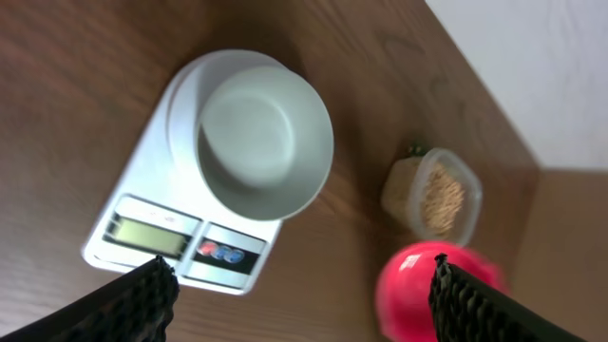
Question: Swiping the display toward the gripper: right or left, from the camera's view?
Answer: right

Question: In the camera's view, would moving the gripper a little to the left bring it sideways nearer to the display?
Answer: yes

